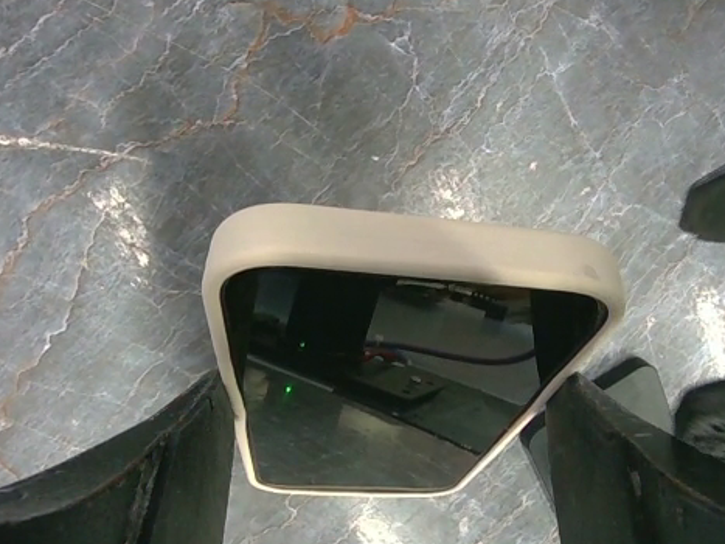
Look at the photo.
<question>What is the depth separation between the phone @ (398, 397) and the spot at (219, 64), the farther of the two (centimeters)? Answer in a sentence.</question>
<answer>The difference in camera distance, the spot at (219, 64) minus the phone @ (398, 397), is 6.5 centimetres.</answer>
<question>I'd like to know the distance between the spot at (120, 288) and the phone @ (398, 397). Give it in centimeters. Answer in a sentence.</question>
<answer>The segment joining the spot at (120, 288) and the phone @ (398, 397) has a length of 12.0 centimetres.</answer>
<question>Please give distance of the spot at (523, 221) from the spot at (188, 439). Give it in centimeters. Answer in a sentence.</question>
<answer>The actual distance between the spot at (523, 221) and the spot at (188, 439) is close to 17.0 centimetres.</answer>
<question>How far off is the spot at (334, 299) from the spot at (676, 247) (centimeters)? Answer in a sentence.</question>
<answer>The segment joining the spot at (676, 247) and the spot at (334, 299) has a length of 21.1 centimetres.</answer>
